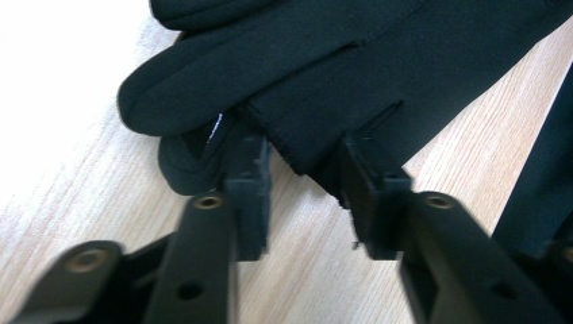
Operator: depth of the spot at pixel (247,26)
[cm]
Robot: about 9.0 cm
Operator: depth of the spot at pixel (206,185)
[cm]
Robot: about 9.7 cm
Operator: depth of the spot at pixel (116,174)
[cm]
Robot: about 10.6 cm
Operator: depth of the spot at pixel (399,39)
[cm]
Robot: about 10.7 cm
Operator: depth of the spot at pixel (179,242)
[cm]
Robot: about 5.9 cm
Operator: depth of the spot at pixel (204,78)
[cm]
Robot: about 8.7 cm
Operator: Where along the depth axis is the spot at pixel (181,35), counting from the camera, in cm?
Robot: about 10.7 cm
